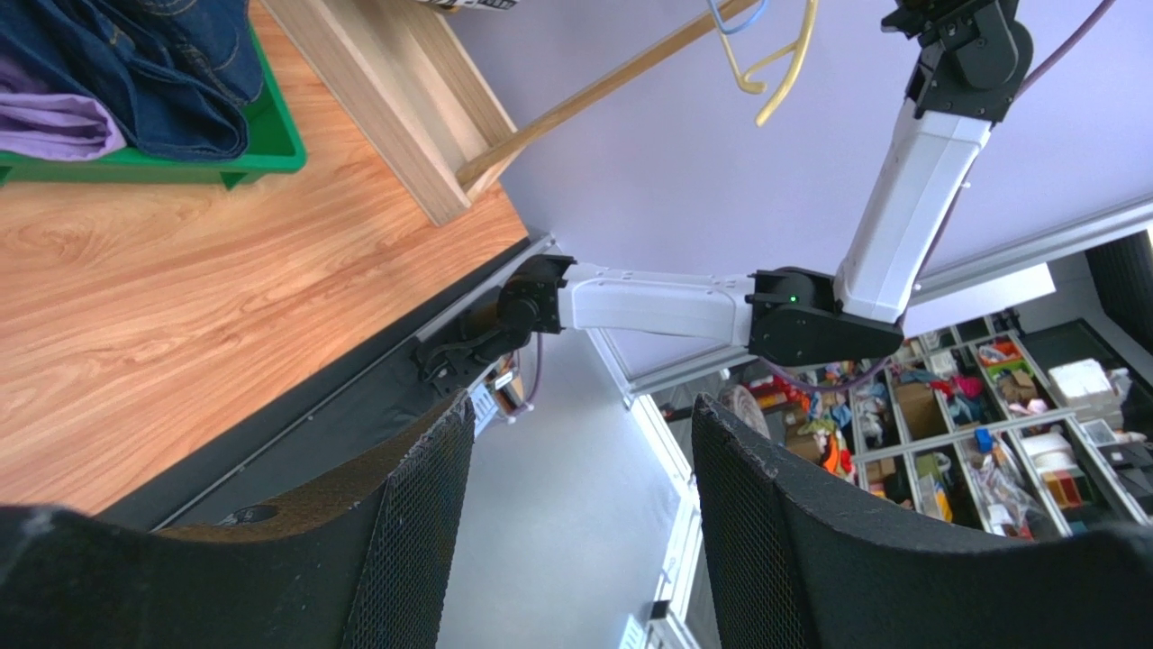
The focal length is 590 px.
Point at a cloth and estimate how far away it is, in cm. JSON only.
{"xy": [58, 127], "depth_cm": 34.9}
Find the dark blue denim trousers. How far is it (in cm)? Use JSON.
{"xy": [154, 55], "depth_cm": 39.0}
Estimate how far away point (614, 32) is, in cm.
78.7
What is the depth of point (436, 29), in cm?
80.4
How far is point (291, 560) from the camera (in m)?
0.056
